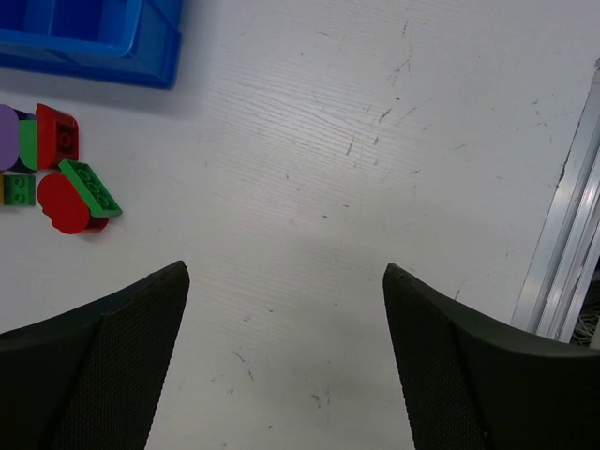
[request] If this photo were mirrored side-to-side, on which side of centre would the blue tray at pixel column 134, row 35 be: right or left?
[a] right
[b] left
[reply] a
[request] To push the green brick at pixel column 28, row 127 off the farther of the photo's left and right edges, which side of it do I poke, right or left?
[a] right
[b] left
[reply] b
